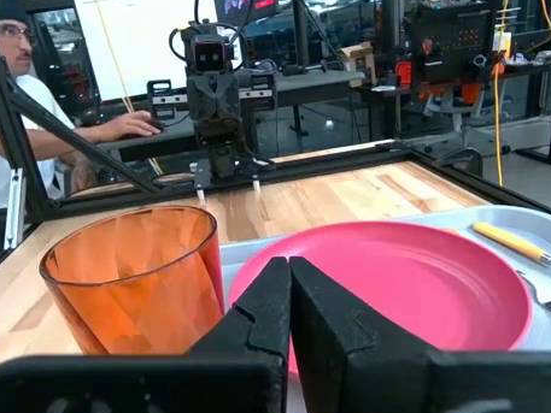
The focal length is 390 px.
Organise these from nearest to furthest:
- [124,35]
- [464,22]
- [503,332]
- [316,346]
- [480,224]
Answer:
[316,346] < [503,332] < [480,224] < [464,22] < [124,35]

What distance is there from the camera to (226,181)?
74.5 cm

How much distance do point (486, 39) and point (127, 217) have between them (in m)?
2.50

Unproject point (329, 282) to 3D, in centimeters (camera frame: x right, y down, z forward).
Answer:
(1.2, 1.7, 8.8)

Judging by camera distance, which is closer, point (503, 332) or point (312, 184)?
point (503, 332)

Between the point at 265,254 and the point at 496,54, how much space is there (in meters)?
2.42

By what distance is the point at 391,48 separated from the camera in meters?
2.65

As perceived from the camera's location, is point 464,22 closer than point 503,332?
No

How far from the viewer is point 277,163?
2.707ft

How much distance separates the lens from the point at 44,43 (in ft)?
9.88

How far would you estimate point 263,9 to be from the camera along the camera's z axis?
1.23m

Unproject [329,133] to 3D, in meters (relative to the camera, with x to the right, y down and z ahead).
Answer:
(0.516, -0.708, 3.809)

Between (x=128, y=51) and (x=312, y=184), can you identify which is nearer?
(x=312, y=184)

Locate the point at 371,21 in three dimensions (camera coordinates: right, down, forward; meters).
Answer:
(0.821, -1.593, 3.387)

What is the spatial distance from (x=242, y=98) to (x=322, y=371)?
0.55 meters

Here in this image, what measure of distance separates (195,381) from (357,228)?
45.4 centimetres

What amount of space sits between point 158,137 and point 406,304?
2.687ft

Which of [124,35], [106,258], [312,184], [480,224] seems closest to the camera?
[106,258]

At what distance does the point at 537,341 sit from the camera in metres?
0.32

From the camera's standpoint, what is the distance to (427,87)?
2322mm

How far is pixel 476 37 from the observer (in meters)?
2.17

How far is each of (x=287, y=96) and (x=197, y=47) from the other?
574 millimetres

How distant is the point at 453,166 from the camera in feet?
2.20
